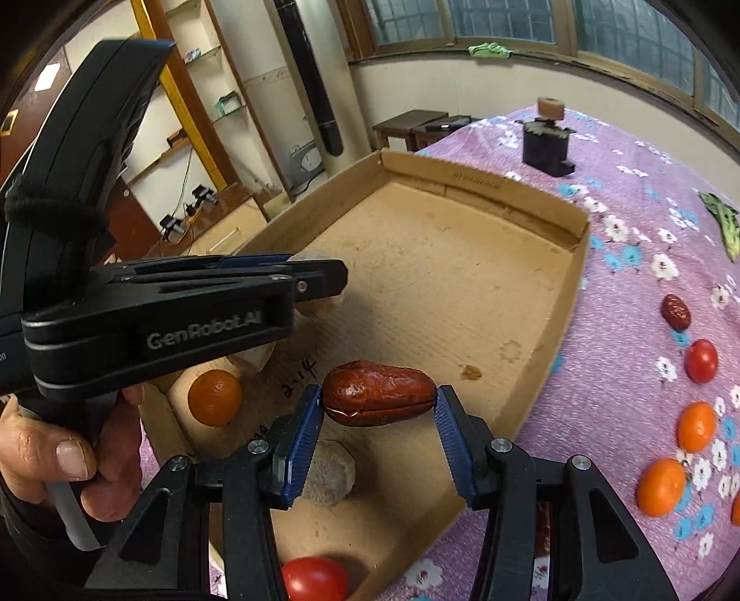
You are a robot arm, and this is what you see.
Q1. Compare the surface at [494, 382] with the glossy red-brown date at [379, 393]: which one is closer to the camera?
A: the glossy red-brown date at [379, 393]
B: the surface at [494, 382]
A1. A: the glossy red-brown date at [379, 393]

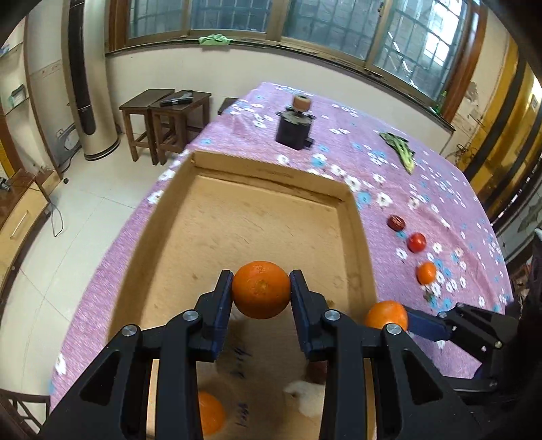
Q2. Compare the surface at [303, 368] with the surface at [174, 227]: which one is closer to the camera?
A: the surface at [303, 368]
B: the surface at [174, 227]
A2. A: the surface at [303, 368]

